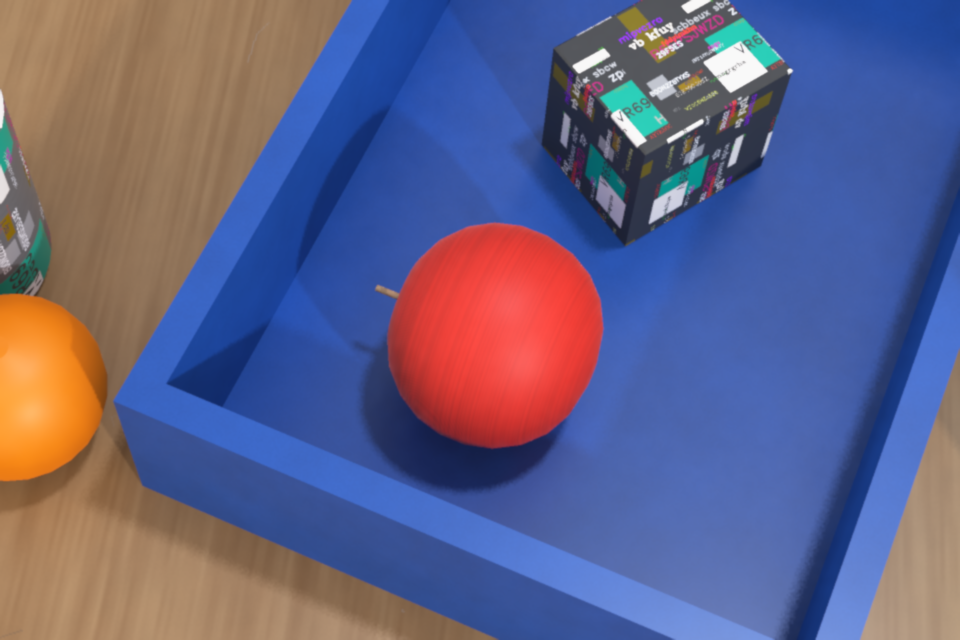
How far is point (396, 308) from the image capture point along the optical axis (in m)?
0.634

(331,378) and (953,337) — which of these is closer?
(953,337)

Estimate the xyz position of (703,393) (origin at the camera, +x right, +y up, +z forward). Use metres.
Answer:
(0.088, -0.029, 0.687)

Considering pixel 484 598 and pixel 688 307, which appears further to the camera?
pixel 688 307

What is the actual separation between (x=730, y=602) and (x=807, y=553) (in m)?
0.036

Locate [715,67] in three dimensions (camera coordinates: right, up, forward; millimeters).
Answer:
(91, 97, 676)

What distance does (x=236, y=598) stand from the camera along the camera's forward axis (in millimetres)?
644

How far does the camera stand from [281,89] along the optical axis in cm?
75.1

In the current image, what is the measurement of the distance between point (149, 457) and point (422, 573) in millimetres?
108

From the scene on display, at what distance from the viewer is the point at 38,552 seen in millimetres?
649

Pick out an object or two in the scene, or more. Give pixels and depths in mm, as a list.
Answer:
- box (661, 109): 665 mm

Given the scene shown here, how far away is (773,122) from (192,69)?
248mm

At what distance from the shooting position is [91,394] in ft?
2.077

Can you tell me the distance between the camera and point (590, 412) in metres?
0.681

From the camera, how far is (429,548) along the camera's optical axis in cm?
58.9

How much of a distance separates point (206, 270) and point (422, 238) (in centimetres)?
12.0

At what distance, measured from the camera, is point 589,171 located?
709mm

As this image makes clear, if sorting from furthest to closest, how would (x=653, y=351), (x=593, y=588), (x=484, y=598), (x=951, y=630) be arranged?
(x=653, y=351) > (x=951, y=630) > (x=484, y=598) > (x=593, y=588)
